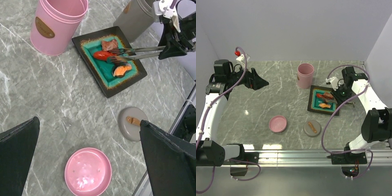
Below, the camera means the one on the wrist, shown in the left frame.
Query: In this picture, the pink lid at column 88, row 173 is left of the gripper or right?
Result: Left
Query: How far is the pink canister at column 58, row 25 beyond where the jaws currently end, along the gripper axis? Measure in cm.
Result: Roughly 29.1cm
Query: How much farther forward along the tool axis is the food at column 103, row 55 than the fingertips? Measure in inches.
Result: Roughly 14.8in
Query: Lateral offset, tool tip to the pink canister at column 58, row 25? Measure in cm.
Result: 8.0cm to the left
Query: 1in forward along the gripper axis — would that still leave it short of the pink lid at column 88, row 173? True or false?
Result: True
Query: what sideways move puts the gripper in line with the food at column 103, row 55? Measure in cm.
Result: 2.4cm to the right
